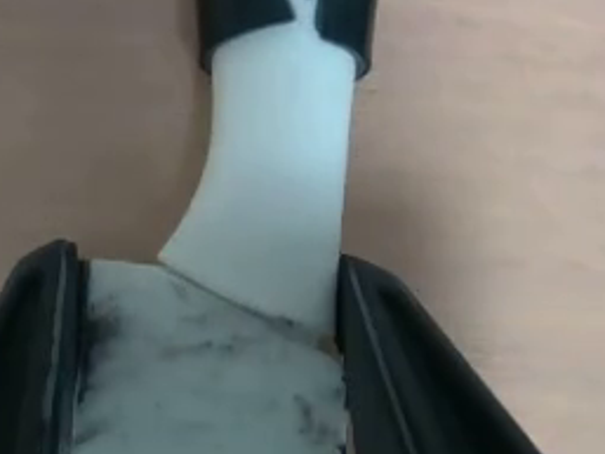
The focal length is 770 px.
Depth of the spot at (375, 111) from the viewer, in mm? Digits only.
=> 169
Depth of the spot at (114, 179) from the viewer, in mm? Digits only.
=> 157
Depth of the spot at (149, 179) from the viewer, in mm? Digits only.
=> 158
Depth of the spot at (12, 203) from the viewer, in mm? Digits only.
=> 152
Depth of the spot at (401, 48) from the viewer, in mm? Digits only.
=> 169
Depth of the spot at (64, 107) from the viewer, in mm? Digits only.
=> 157
